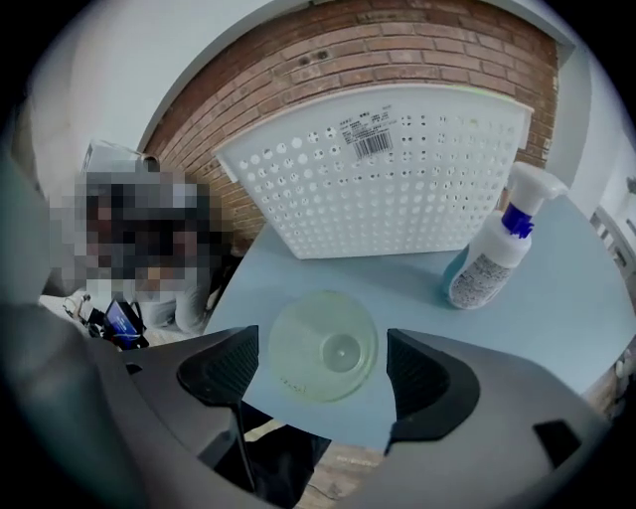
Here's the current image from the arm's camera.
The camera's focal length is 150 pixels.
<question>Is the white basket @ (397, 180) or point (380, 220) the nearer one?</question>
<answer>the white basket @ (397, 180)</answer>
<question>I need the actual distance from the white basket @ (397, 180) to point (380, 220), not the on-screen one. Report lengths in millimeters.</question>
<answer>56 mm</answer>
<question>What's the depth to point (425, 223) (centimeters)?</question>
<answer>16.8 cm</answer>
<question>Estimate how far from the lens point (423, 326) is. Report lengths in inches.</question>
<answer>6.4 in</answer>
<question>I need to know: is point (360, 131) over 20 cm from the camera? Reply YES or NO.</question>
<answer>NO</answer>
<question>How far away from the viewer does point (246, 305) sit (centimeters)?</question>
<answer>25.5 cm</answer>
